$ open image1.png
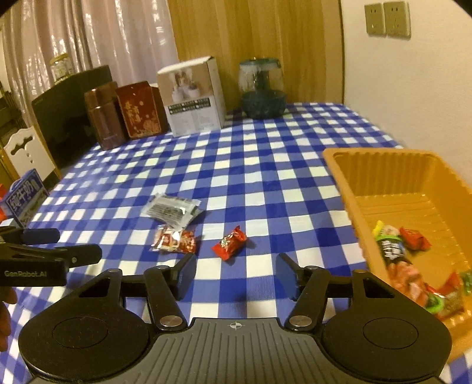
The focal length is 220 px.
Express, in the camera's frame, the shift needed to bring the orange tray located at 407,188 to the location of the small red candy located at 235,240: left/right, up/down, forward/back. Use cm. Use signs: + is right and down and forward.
-26.4, 6.4, -2.3
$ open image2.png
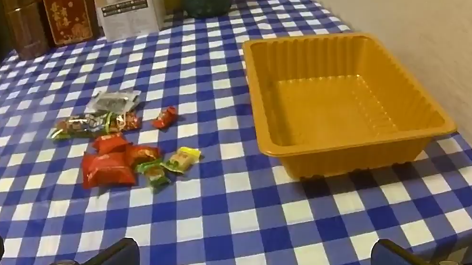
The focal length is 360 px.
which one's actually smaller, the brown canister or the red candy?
red candy
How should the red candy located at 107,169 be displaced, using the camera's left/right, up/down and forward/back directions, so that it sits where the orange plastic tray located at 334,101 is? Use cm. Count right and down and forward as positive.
28.5, -9.5, 11.5
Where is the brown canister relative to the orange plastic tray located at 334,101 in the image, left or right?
left
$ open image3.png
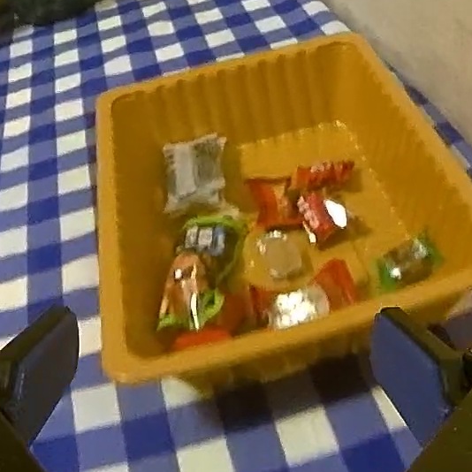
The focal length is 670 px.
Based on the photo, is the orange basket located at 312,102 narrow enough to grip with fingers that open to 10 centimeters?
no
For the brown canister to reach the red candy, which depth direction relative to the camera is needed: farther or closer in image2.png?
closer
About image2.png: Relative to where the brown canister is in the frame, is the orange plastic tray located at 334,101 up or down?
down
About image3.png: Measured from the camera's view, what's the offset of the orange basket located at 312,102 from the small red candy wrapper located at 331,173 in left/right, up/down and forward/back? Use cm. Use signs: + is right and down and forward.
-0.5, -5.6, 6.1
